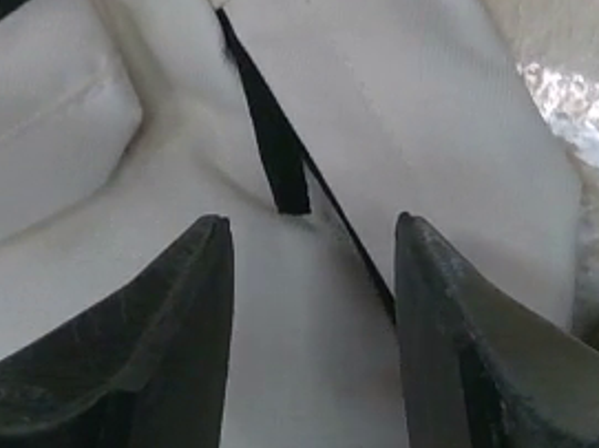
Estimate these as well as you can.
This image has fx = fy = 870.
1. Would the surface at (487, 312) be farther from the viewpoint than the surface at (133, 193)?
Nope.
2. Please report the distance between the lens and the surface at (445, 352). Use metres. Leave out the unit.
0.090
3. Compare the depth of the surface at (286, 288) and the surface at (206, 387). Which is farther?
surface at (286, 288)
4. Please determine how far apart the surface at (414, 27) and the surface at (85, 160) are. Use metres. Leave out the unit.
0.074
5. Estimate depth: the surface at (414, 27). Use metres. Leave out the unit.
0.176
